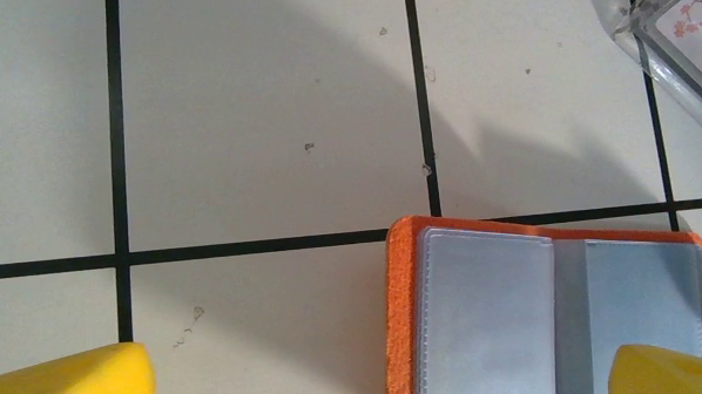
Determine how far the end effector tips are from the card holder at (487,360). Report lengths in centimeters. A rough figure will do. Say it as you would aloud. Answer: six centimetres
